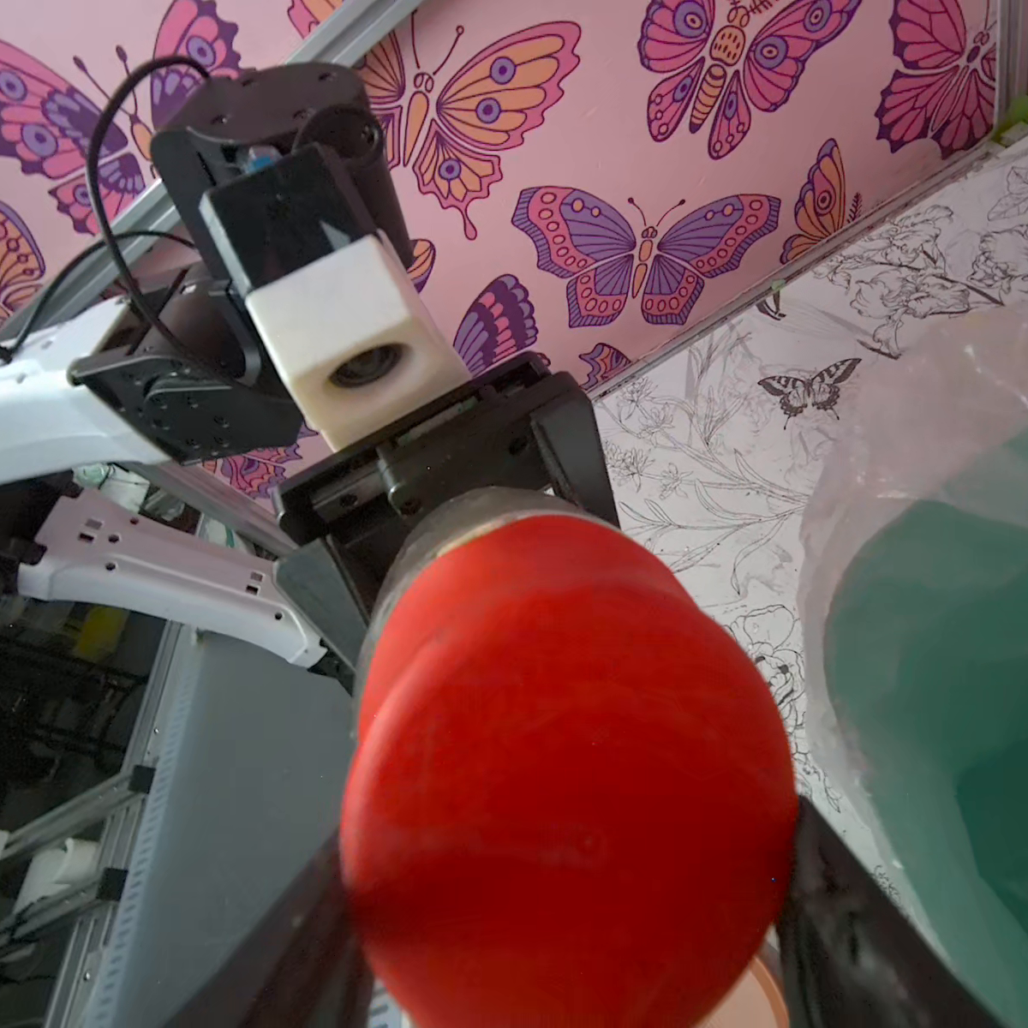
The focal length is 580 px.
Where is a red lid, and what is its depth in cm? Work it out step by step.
Location: (571, 808)
Opposite edges: (352, 771), (791, 771)
Size in the image = 791 - 352 = 439 px
Actual size ≈ 5.9 cm
Depth = focal length * actual size / size in the image = 580 * 5.9 / 439 = 7.8 cm
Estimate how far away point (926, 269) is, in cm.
54.2
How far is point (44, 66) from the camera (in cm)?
45.9
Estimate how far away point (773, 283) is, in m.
0.663
